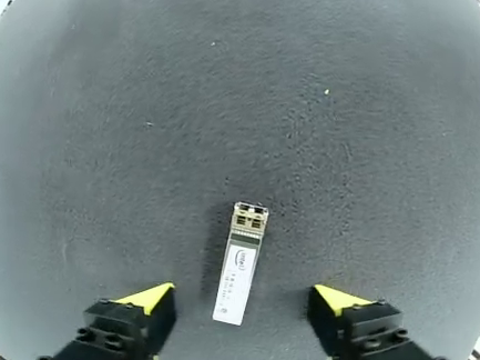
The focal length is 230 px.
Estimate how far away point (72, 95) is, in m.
0.105
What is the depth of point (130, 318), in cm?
6.3
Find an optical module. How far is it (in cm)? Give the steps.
Position in the image: (241, 266)
Endpoints: (224, 260), (255, 267)
Apparent size = √((255 - 224)² + (267 - 260)²) = 32 px
Physical size ≈ 1.3 cm
Depth = focal length · physical size / apparent size = 230 · 1.3 / 32 = 9.3 cm
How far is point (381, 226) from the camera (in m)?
0.095
